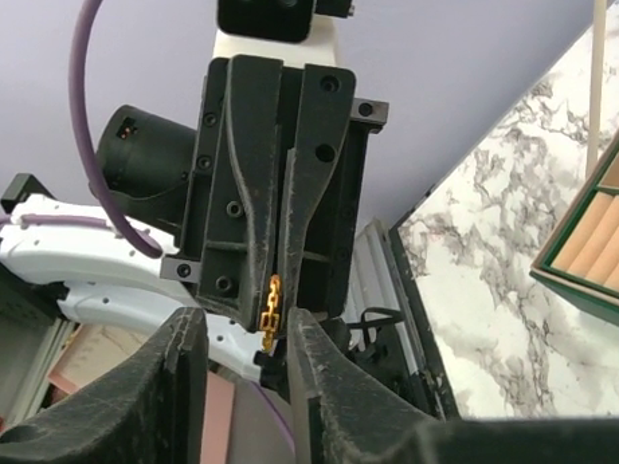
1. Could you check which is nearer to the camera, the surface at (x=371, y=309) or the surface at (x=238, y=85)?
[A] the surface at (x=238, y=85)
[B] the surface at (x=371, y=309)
A
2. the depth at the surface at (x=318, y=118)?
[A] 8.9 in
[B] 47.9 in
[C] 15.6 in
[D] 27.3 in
A
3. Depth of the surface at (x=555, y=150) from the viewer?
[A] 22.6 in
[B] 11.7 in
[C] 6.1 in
A
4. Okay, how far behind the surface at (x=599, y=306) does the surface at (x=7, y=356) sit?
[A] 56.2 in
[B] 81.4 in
B
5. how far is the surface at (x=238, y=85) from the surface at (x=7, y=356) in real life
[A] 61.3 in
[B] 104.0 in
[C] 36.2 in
B
